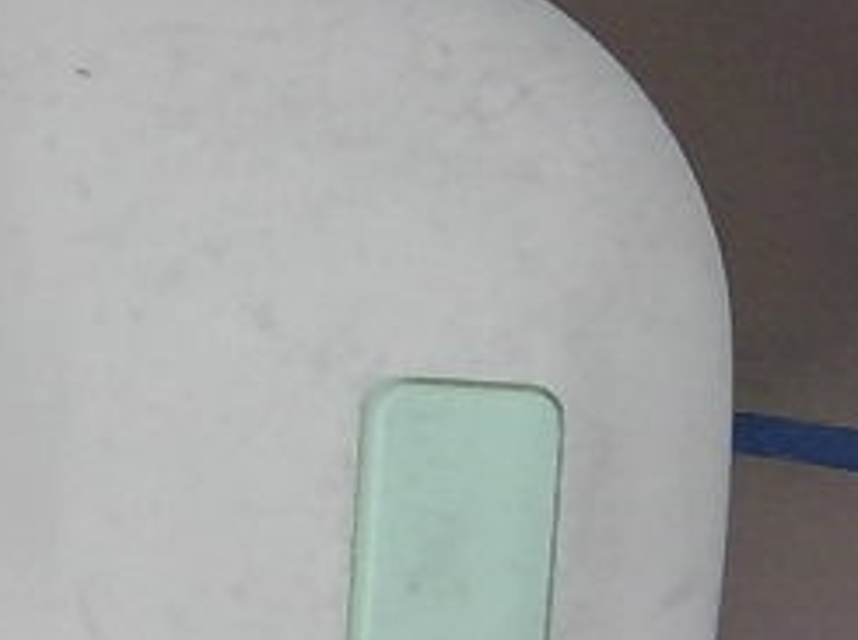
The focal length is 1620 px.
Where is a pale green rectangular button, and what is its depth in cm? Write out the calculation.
Position in the image: (460, 452)
Edges: (354, 549), (549, 559)
Apparent span = √((549 − 354)² + (559 − 549)²) = 195 px
Physical span ≈ 2.5 cm
Distance from the camera = focal length × physical span / apparent span = 1620 × 2.5 / 195 = 20.8 cm
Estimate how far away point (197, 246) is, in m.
0.202
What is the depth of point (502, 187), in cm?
20.5
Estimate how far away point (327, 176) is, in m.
0.203
